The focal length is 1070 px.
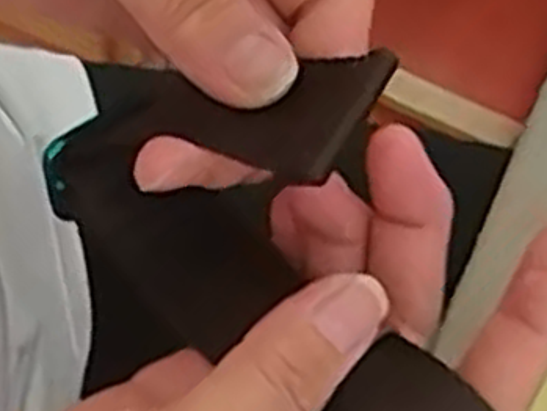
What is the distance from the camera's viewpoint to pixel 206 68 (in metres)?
0.26

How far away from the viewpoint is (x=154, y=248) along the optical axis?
30.8cm

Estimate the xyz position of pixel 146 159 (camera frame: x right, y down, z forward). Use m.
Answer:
(-0.030, -0.011, 0.254)

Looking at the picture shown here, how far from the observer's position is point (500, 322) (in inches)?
10.20

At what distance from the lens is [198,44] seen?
26.0cm

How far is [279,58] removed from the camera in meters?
0.26

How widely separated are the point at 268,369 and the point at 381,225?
0.181ft

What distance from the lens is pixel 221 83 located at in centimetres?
25.9

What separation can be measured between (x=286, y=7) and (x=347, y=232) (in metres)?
0.06

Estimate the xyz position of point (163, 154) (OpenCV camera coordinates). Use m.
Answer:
(-0.026, -0.012, 0.252)

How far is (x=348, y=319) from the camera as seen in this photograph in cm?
24.9

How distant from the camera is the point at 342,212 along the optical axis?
271mm

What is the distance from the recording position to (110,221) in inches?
12.15

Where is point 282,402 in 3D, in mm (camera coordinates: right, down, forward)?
(2, 43, 235)
